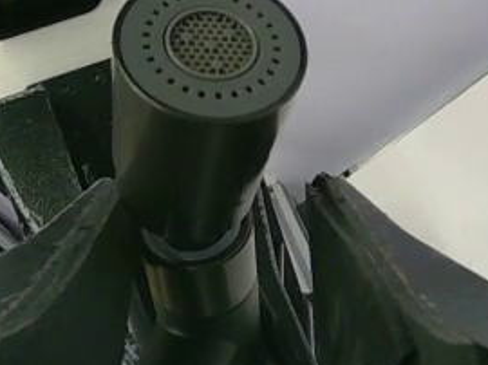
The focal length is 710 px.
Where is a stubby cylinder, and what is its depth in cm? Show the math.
Position in the image: (208, 49)
Edges: (114, 76), (273, 141)
Size in pixels = sqrt((273 - 114)^2 + (141 - 76)^2) = 172 px
Real size: about 2.6 cm
Depth = focal length * real size / size in pixels = 710 * 2.6 / 172 = 10.7 cm
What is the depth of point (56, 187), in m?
0.204
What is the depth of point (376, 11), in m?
0.788
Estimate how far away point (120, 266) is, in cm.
12.8
